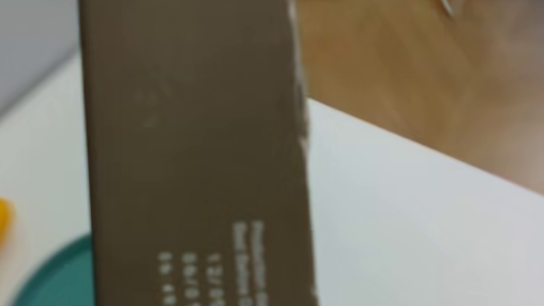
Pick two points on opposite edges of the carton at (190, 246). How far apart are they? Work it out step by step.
Physical span: about 3.1 cm
Edge pixels: (95, 252), (311, 240)
Span in pixels = sqrt((311 - 95)^2 + (252 - 240)^2) = 216 px
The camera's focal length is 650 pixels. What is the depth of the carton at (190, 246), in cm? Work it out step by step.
Distance = focal length * physical span / span in pixels = 650 * 3.1 / 216 = 9.3 cm
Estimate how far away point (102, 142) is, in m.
0.093
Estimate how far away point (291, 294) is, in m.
0.091
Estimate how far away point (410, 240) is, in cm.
56.0
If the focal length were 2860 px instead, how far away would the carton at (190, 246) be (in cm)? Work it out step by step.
Distance = focal length * physical span / span in pixels = 2860 * 3.1 / 216 = 41.0 cm
